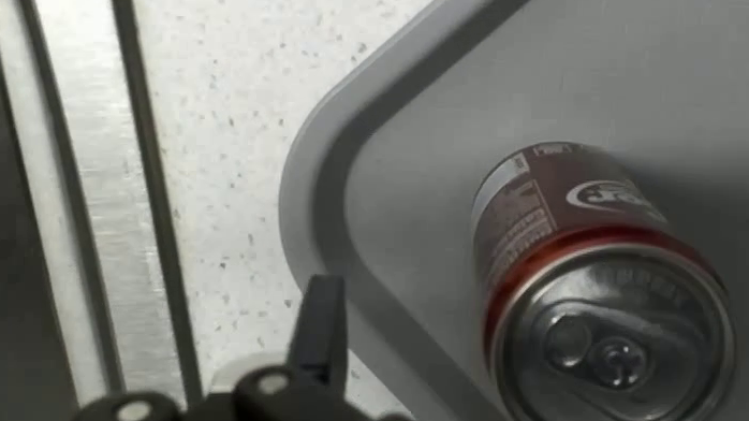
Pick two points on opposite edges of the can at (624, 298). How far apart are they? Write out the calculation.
True size: about 5.1 cm
Endpoints: (484, 314), (723, 288)
Size in the image = sqrt((723 - 484)^2 + (314 - 288)^2) = 240 px
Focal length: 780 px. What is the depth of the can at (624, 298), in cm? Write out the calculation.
Depth = focal length * true size / size in the image = 780 * 5.1 / 240 = 16.6 cm
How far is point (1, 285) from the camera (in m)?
0.434
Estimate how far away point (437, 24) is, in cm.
24.0
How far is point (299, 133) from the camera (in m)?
0.252
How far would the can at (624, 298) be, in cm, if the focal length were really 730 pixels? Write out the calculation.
Depth = focal length * true size / size in the image = 730 * 5.1 / 240 = 15.5 cm
